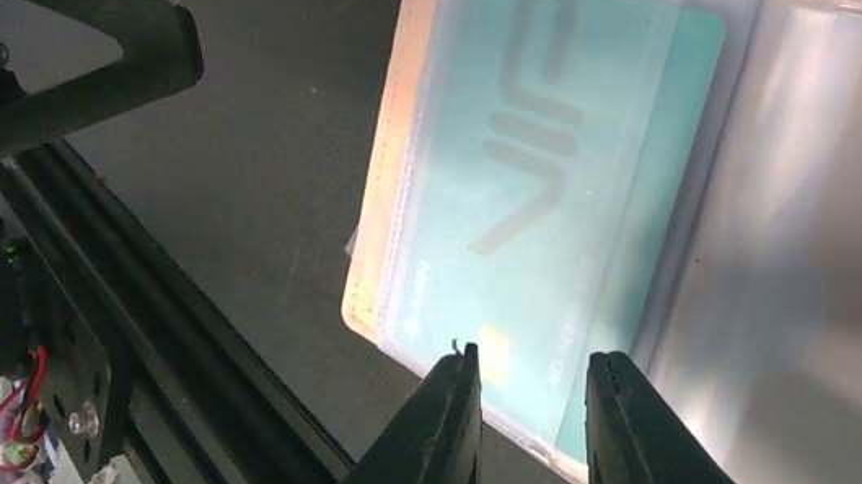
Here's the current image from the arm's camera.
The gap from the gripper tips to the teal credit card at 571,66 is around 0.058 metres.
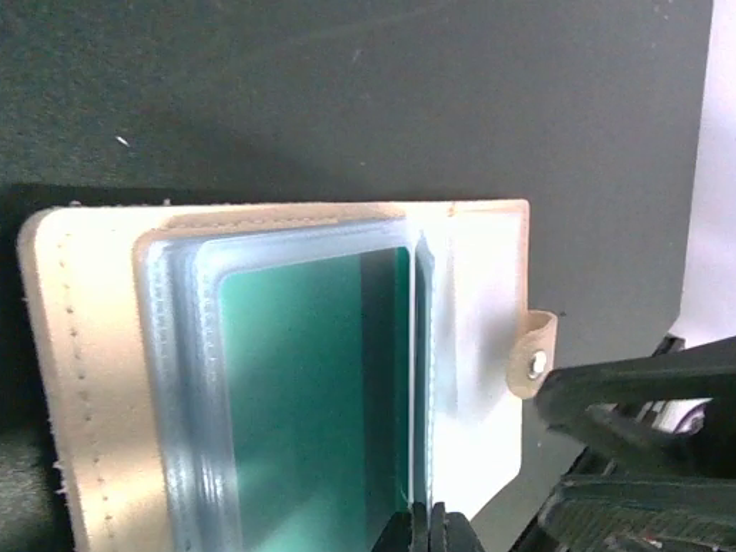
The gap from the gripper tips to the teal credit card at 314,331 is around 0.045 metres.
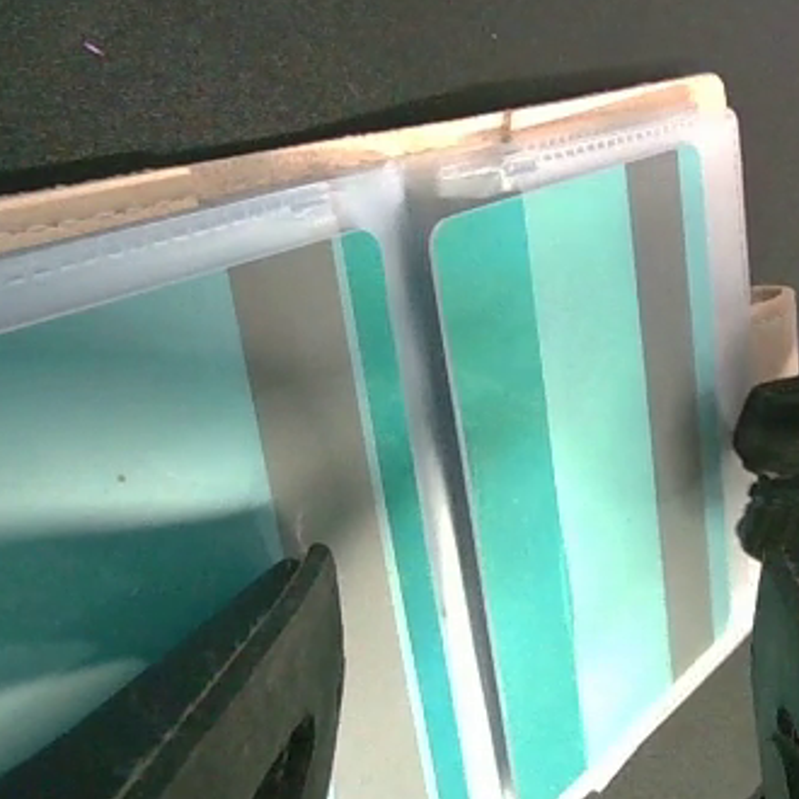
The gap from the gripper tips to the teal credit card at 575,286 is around 0.045 metres.
